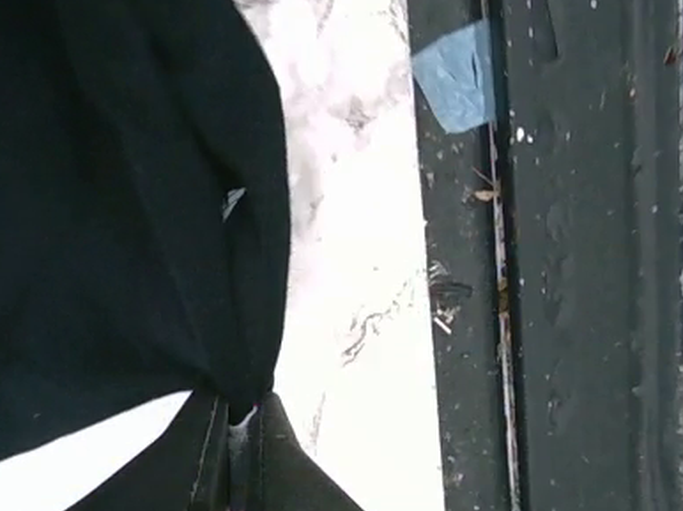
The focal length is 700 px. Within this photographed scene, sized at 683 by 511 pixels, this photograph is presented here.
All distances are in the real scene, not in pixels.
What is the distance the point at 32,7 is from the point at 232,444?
162 mm

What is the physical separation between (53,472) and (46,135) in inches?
4.48

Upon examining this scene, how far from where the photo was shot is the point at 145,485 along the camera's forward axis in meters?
0.084

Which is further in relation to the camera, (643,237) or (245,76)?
(643,237)

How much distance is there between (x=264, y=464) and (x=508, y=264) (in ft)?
0.573

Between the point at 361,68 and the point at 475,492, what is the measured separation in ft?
0.531

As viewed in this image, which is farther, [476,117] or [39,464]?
[476,117]

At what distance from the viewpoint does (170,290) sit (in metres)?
0.209

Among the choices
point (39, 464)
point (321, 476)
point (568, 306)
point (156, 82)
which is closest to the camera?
point (321, 476)

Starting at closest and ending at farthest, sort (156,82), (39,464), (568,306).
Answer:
(156,82) → (39,464) → (568,306)

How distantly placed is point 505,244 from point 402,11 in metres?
0.086

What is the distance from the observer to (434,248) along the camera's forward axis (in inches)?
10.05

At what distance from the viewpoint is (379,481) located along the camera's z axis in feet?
0.810

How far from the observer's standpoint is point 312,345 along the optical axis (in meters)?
0.237

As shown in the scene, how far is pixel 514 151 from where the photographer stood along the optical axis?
24.3 centimetres

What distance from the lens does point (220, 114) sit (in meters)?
0.196

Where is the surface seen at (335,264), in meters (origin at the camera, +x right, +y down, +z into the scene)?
(-0.002, 0.003, 0.235)

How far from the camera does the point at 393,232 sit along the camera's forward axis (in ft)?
0.777

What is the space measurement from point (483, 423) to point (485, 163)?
0.096m

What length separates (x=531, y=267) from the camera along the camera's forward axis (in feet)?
0.816

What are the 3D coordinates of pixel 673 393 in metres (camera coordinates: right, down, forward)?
(0.120, 0.051, 0.261)

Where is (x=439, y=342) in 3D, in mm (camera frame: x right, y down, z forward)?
(36, 32, 258)
